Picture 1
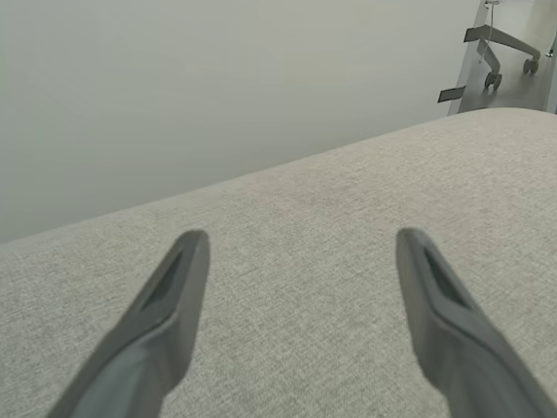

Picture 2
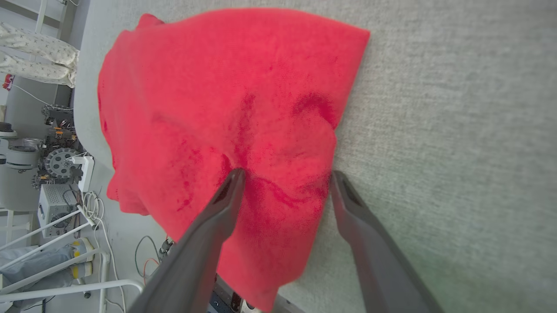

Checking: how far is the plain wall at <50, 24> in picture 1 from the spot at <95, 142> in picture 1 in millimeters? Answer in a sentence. I'd say 113 mm.
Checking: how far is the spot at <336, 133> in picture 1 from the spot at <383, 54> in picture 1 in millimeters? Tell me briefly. Estimated: 120 mm.
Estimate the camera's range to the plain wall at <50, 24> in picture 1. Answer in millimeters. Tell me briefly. Roughly 384 mm.
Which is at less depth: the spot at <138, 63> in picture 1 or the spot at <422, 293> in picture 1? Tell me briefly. Looks like the spot at <422, 293> in picture 1.
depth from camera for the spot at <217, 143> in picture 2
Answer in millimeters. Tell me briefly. Somewhere near 113 mm.
